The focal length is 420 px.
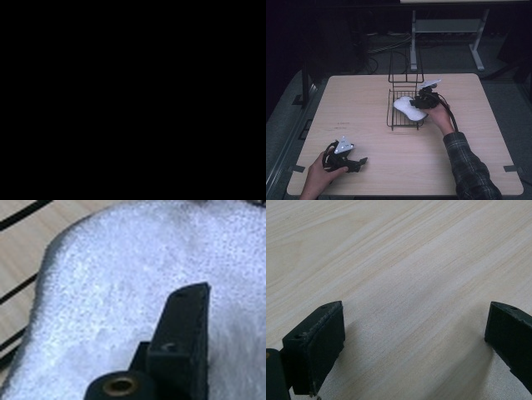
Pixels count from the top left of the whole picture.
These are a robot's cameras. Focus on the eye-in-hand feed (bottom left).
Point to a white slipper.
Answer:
(249, 292)

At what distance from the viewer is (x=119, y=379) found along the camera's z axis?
72 mm

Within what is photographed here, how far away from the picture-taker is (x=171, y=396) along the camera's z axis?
7.3 cm

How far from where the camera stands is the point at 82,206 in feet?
0.77

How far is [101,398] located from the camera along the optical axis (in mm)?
68

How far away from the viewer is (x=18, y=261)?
224mm

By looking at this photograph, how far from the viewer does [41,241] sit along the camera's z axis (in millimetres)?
228
